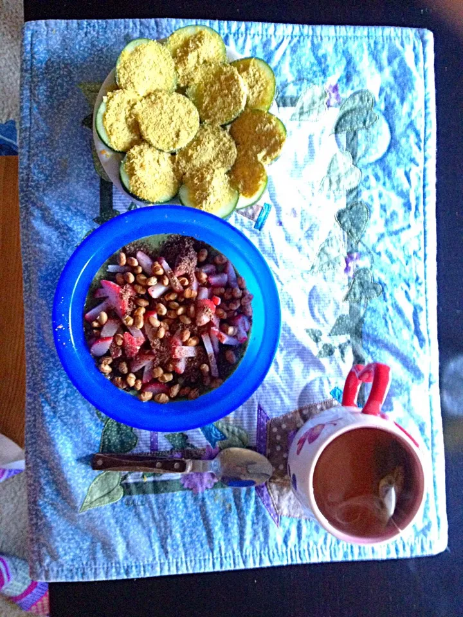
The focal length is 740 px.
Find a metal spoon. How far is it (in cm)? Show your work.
Position in the image: (219, 466)
Edges: (92, 461), (272, 468)
Apparent size = √((272 - 92)² + (468 - 461)²) = 180 px
True size ≈ 15.0 cm
Distance from the camera = focal length × true size / apparent size = 740 × 15.0 / 180 = 61.7 cm
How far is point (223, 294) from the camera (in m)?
0.60
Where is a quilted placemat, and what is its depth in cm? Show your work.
Position in the image: (317, 270)
Edges: (151, 574), (328, 27)
Apparent size = √((328 - 151)² + (574 - 27)²) = 575 px
True size ≈ 49.5 cm
Distance from the camera = focal length × true size / apparent size = 740 × 49.5 / 575 = 63.7 cm
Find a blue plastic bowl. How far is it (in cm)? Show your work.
Position in the image: (80, 290)
Edges: (54, 294), (276, 344)
Apparent size = √((276 - 54)² + (344 - 294)²) = 228 px
True size ≈ 17.6 cm
Distance from the camera = focal length × true size / apparent size = 740 × 17.6 / 228 = 57.1 cm
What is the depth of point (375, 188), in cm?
65.6
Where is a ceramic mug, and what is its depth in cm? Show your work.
Position in the image: (357, 463)
Edges: (351, 369), (364, 544)
Apparent size = √((364 - 351)² + (544 - 369)²) = 175 px
True size ≈ 13.2 cm
Distance from the camera = focal length × true size / apparent size = 740 × 13.2 / 175 = 55.8 cm
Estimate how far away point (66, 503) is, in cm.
61.2
